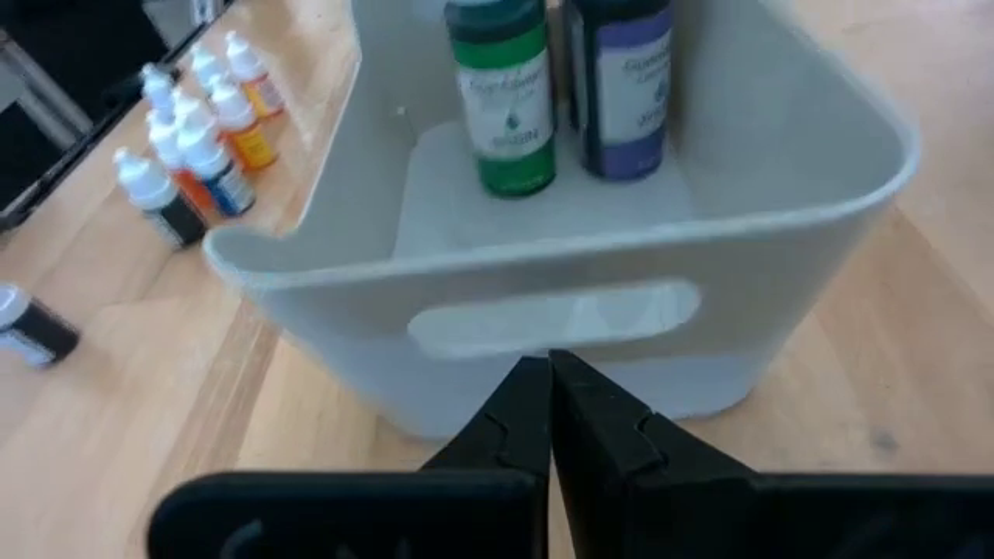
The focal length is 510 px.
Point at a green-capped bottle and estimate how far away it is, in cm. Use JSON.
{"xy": [494, 28], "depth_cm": 17.0}
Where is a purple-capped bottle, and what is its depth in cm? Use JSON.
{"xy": [618, 31], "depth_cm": 17.4}
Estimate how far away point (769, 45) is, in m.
0.142
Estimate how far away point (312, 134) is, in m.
0.292
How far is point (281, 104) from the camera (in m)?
0.319
